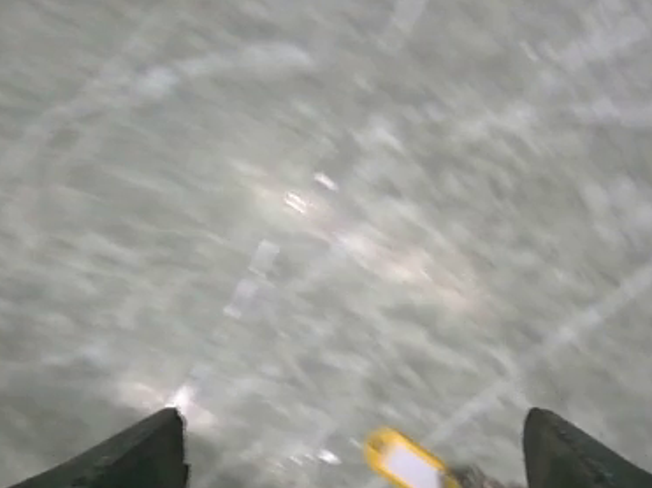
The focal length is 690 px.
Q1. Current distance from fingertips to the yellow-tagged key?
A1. approx 8 in

